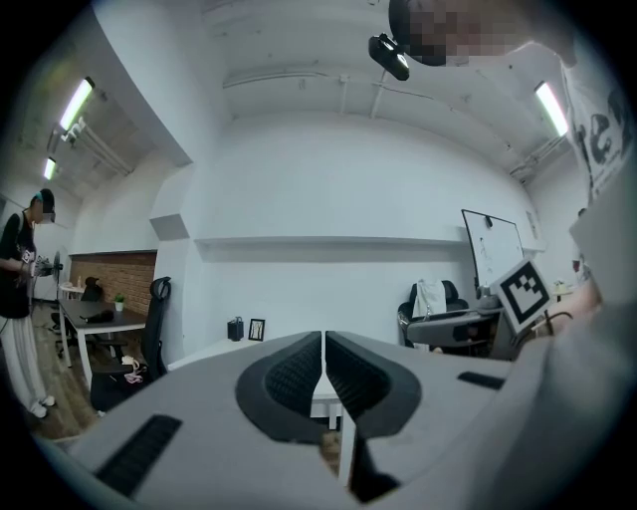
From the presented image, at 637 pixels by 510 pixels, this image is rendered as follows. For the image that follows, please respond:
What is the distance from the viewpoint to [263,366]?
5.8 cm

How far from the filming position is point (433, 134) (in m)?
1.27

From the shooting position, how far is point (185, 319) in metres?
0.81

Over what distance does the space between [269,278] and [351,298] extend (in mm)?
620

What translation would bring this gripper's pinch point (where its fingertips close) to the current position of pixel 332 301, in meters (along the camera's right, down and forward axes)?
(0.089, 0.279, 0.931)

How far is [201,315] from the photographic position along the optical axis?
97.3 cm

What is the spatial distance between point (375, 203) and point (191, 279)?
1.48 metres

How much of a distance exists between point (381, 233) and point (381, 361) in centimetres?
102.2

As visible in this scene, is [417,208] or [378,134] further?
[378,134]

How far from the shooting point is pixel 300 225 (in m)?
0.98

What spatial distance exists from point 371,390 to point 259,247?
3.819 ft

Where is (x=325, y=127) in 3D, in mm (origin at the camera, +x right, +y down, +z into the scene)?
(64, -1251, 1205)

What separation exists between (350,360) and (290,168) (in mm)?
1272

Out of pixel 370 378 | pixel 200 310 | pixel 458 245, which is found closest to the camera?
pixel 370 378

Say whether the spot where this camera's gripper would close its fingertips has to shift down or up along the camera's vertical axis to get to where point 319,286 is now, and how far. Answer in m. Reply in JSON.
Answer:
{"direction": "down", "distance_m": 0.174}

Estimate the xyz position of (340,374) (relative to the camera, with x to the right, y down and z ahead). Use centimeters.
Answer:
(1.4, 7.8, 8.2)

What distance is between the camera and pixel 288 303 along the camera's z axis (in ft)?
3.38

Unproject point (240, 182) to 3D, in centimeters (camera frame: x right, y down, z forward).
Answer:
(-62.9, -57.5, 104.8)

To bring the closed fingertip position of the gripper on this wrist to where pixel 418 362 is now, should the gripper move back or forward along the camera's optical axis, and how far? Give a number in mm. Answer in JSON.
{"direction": "back", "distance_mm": 55}

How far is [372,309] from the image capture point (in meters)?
1.03

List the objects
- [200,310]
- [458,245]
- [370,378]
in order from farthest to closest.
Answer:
1. [458,245]
2. [200,310]
3. [370,378]

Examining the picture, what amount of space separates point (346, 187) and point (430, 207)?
71.5 cm

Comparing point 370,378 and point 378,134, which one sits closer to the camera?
point 370,378

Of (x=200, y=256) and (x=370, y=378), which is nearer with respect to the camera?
(x=370, y=378)

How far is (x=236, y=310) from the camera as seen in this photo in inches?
39.48

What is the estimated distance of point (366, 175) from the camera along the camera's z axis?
1072mm

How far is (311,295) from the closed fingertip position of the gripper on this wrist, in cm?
96.8
